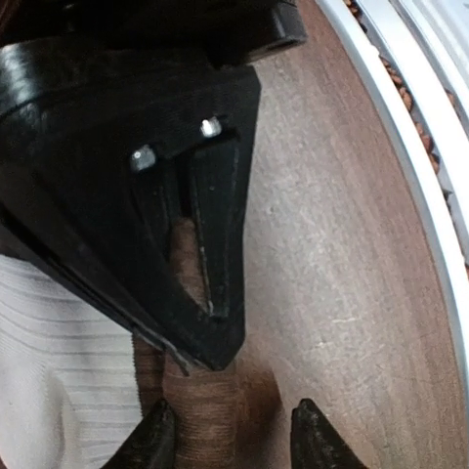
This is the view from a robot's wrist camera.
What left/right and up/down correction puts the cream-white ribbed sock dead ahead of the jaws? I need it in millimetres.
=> 86 left, 6 up
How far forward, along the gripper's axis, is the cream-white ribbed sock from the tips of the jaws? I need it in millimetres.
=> 12
